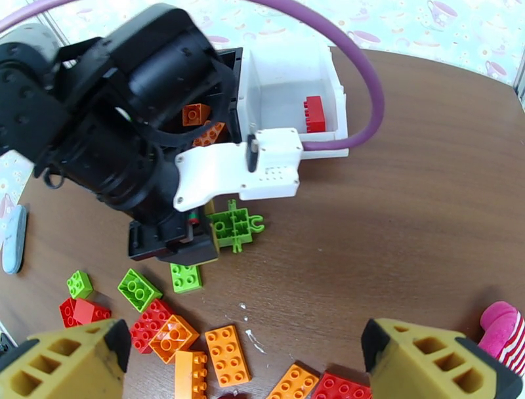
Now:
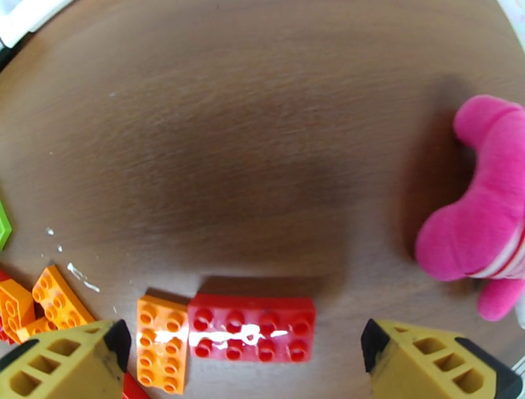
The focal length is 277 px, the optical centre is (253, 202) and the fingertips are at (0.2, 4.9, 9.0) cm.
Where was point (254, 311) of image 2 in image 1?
[356, 385]
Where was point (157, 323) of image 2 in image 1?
[298, 379]
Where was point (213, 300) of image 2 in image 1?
[335, 376]
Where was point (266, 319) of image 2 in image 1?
[359, 389]
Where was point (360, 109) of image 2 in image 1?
[436, 302]
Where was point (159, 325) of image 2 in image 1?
[299, 380]
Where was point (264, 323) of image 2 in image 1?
[358, 392]
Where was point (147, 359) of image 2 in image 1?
[276, 396]
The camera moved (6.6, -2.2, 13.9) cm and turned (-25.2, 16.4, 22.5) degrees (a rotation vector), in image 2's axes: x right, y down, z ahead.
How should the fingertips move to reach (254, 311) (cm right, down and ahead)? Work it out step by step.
Match in image 1: (356, 385)
Lens distortion: too large to triangulate
Estimated depth ~ 12.5 cm
Right of the camera ~ 0.1 cm
Down from the camera ~ 5.2 cm
From the fingertips = (right, down, depth) - fingertips = (0.1, 5.2, 12.5) - (0.2, 4.9, 9.0) = (-0.1, 0.3, 3.5) cm
Would the fingertips close on that exact spot? no
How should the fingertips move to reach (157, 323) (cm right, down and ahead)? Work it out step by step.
Match in image 1: (298, 379)
Lens distortion: too large to triangulate
Estimated depth ~ 13.5 cm
Right of the camera ~ -5.3 cm
Down from the camera ~ 6.7 cm
From the fingertips = (right, down, depth) - fingertips = (-5.3, 6.7, 13.5) - (0.2, 4.9, 9.0) = (-5.5, 1.8, 4.5) cm
Would the fingertips close on that exact spot? no
